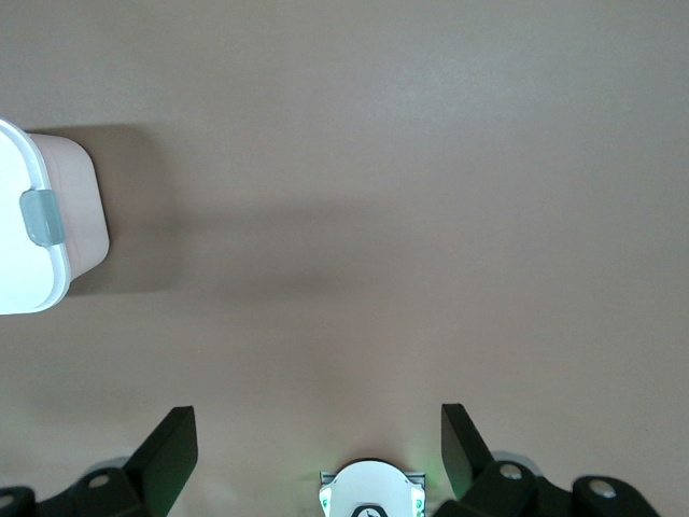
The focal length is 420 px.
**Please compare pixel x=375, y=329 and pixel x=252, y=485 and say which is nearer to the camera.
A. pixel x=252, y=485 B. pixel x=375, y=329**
B. pixel x=375, y=329

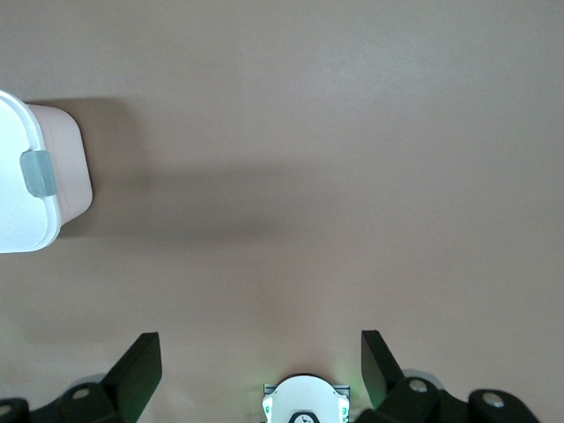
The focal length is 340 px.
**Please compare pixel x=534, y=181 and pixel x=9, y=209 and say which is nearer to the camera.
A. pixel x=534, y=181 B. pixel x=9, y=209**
B. pixel x=9, y=209

